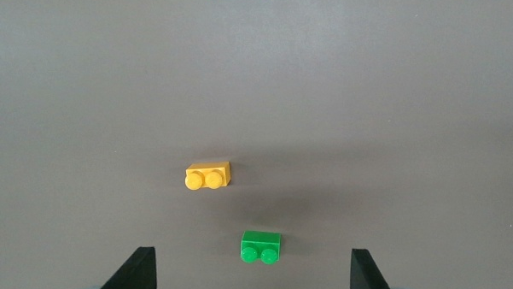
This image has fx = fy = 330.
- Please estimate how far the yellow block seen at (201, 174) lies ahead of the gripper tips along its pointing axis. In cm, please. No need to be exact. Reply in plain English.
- In the gripper's forward direction, the gap from the tips to the yellow block seen at (201, 174) measures 35 cm.
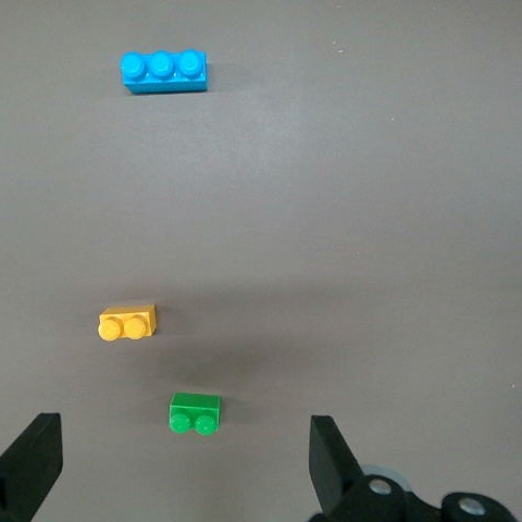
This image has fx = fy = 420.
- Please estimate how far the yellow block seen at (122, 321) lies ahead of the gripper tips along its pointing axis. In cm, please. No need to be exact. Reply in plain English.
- In the gripper's forward direction, the gap from the tips to the yellow block seen at (122, 321) measures 36 cm.
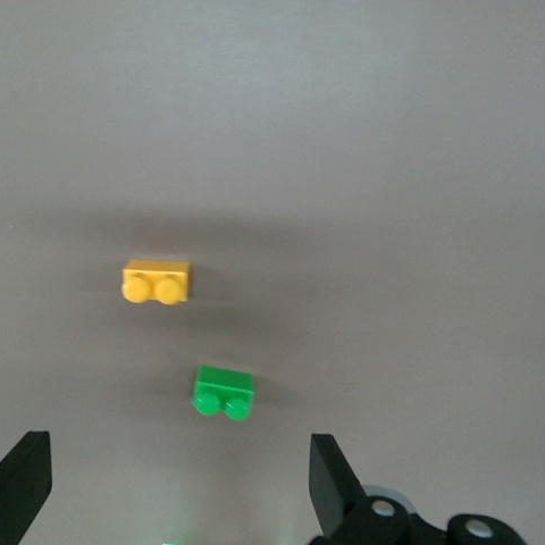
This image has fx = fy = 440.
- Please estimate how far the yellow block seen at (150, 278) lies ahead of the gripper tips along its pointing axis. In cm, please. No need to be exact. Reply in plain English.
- In the gripper's forward direction, the gap from the tips to the yellow block seen at (150, 278) measures 28 cm.
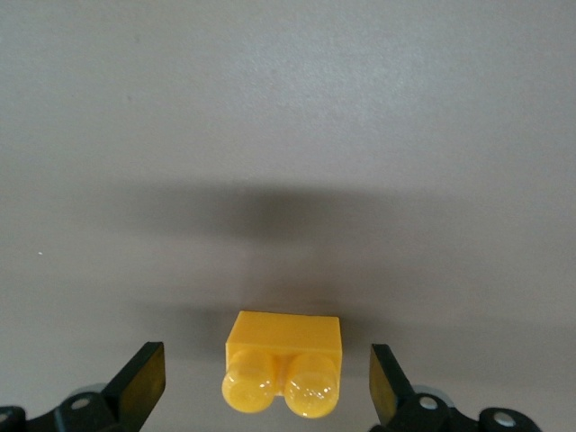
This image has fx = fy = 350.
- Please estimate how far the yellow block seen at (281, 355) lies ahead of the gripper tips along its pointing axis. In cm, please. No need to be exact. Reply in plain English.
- In the gripper's forward direction, the gap from the tips to the yellow block seen at (281, 355) measures 2 cm.
